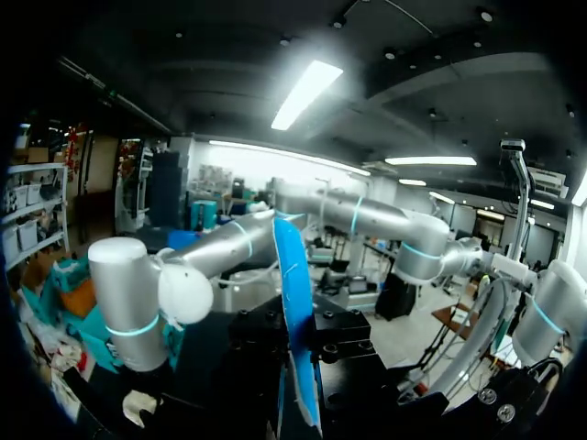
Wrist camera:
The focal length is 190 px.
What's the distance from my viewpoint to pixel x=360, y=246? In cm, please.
Its depth is about 223 cm.

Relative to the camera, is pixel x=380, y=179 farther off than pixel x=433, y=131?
yep

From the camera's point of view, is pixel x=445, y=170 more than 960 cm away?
nope

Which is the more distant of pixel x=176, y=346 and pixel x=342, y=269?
I think pixel x=342, y=269.

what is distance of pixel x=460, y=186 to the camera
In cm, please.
Roughly 548 cm from the viewpoint.

